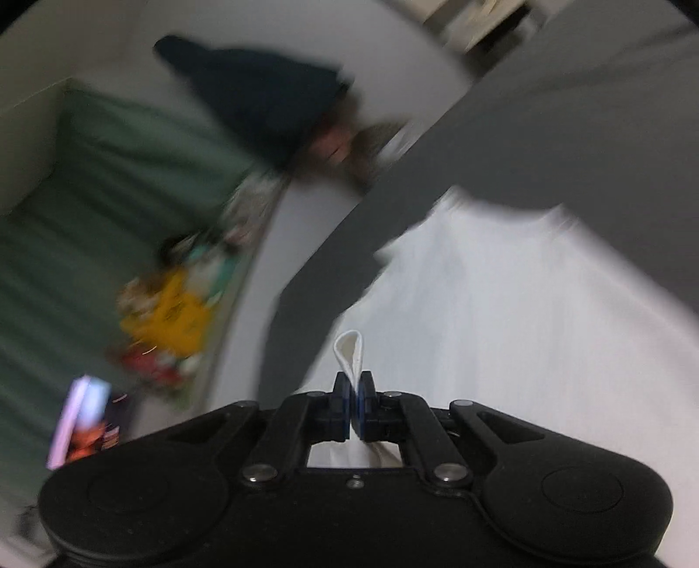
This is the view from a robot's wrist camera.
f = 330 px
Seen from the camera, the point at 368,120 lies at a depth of 1.67 m.
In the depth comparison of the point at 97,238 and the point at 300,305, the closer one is the point at 300,305.
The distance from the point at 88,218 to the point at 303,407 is 2.00 m.
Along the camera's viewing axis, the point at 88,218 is 1.32 m out.
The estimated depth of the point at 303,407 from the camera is 0.09 m.
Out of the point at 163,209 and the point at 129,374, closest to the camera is the point at 129,374.
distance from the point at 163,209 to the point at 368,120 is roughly 1.26 m
